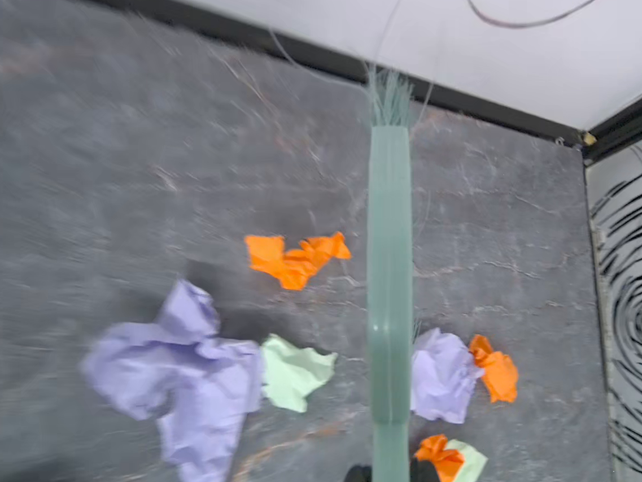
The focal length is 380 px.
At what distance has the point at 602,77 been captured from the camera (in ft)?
1.155

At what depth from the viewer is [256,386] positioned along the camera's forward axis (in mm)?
256

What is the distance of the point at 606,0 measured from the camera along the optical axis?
283mm

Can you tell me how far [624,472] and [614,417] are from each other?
2.11 inches

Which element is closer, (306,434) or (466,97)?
(306,434)

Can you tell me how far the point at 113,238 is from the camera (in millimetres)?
277

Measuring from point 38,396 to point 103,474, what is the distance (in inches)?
2.22

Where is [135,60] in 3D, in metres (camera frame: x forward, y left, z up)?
(0.310, 0.129, 0.121)

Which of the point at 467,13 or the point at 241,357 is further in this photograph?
the point at 467,13

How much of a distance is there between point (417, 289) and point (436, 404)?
0.292ft

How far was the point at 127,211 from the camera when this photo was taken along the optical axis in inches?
11.14

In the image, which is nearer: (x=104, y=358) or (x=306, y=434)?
(x=104, y=358)

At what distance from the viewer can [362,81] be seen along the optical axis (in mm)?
358

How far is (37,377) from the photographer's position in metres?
0.249

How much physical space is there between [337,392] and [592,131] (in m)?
0.418

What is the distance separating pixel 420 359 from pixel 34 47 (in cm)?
33.2

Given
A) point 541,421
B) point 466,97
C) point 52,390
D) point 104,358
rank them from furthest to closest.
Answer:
1. point 466,97
2. point 541,421
3. point 52,390
4. point 104,358

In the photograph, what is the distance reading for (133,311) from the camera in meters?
0.269

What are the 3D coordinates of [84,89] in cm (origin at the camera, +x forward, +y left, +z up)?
(29.7, 15.5, 9.5)

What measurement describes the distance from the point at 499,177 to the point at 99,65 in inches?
13.35

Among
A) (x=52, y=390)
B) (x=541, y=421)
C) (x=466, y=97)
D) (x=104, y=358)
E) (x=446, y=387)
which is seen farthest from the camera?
(x=466, y=97)

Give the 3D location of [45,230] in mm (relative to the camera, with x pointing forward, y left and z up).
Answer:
(270, 166, 5)

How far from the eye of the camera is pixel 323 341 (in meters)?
0.287
